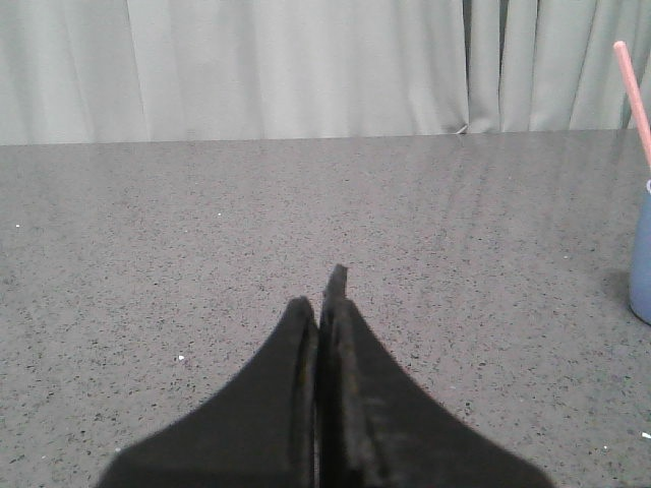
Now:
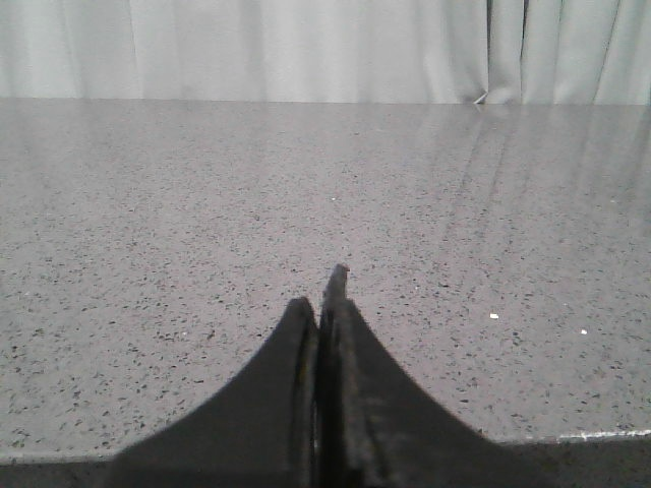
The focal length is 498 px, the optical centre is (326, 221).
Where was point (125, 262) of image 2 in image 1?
[157, 342]
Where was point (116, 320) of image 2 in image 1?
[157, 403]
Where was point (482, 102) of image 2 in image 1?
[464, 132]
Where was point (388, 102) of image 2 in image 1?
[376, 135]
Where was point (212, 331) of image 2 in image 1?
hidden
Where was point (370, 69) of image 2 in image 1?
[359, 107]
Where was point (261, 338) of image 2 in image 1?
hidden
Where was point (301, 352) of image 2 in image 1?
on the gripper
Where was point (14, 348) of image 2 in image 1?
[82, 433]
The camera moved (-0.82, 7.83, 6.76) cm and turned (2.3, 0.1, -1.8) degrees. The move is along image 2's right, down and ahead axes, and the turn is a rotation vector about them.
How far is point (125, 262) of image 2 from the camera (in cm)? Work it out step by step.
In image 1: (157, 342)
Lens distortion: small
Without the rotation = (157, 342) rotated by (-2.3, -0.1, 1.8) degrees = (150, 358)
Disparity in y = 358 − 262 = 96 px
Pixels from centre = 358 − 221 = 137 px
Depth = (focal length × move down − pixels from centre × move ahead) / disparity = (498 × 7.83 − 137 × 6.76) / 96 = (3899.34 − 926.12) / 96 = 2973.22 / 96 = 31.0 cm
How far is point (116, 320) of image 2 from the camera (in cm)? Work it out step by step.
In image 1: (157, 403)
Lens distortion: small
Without the rotation = (157, 403) rotated by (-2.3, -0.1, 1.8) degrees = (147, 421)
Disparity in y = 421 − 320 = 101 px
Pixels from centre = 421 − 221 = 200 px
Depth = (focal length × move down − pixels from centre × move ahead) / disparity = (498 × 7.83 − 200 × 6.76) / 101 = (3899.34 − 1352) / 101 = 2547.34 / 101 = 25.2 cm
